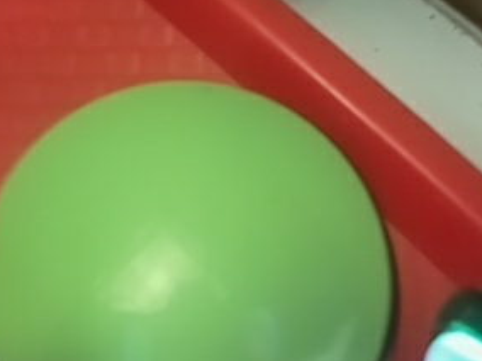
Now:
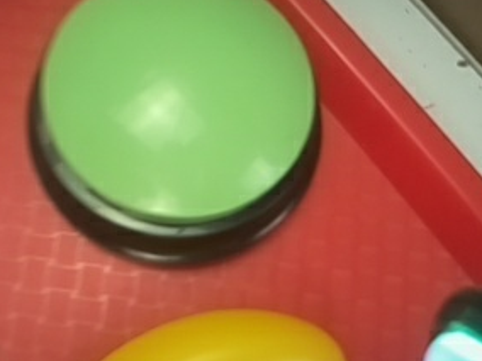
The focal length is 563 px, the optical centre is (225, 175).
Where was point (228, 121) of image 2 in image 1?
[262, 322]
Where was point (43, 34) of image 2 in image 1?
[1, 174]
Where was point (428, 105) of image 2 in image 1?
out of view
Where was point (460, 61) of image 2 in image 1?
out of view
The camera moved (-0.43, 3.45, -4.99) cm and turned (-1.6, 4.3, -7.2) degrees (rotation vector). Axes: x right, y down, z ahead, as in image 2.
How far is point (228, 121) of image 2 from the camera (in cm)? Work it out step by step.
Same point in image 1: (262, 322)
Lens distortion: small
Without the rotation = (262, 322) rotated by (1.6, -4.3, 7.2) degrees = (202, 306)
Shift in y = 306 - 121 = 185 px
Pixels from centre = 306 - 175 = 131 px
Depth = (focal length × move down - pixels from centre × move ahead) / shift = (563 × 3.45 - 131 × (-4.99)) / 185 = (1942.35 - (-653.69)) / 185 = 2596.04 / 185 = 14.0 cm
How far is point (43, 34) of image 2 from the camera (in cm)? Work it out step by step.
Same point in image 1: (1, 174)
Lens distortion: small
Without the rotation = (1, 174) rotated by (1.6, -4.3, 7.2) degrees = (-47, 126)
Shift in y = 126 - 34 = 92 px
Pixels from centre = 126 - 175 = -49 px
Depth = (focal length × move down - pixels from centre × move ahead) / shift = (563 × 3.45 - (-49) × (-4.99)) / 92 = (1942.35 - 244.51) / 92 = 1697.84 / 92 = 18.5 cm
